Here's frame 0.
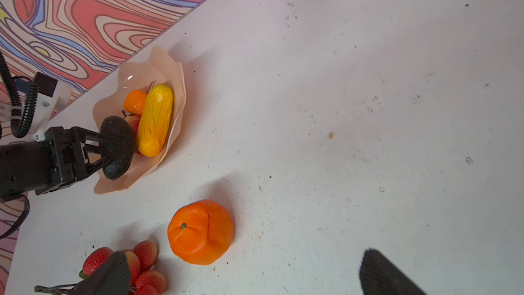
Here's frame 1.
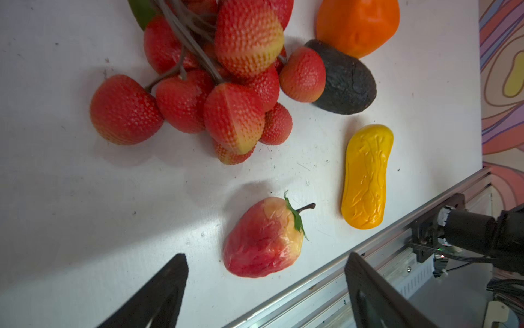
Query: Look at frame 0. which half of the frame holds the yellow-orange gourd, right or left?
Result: Left
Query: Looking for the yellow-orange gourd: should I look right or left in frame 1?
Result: Right
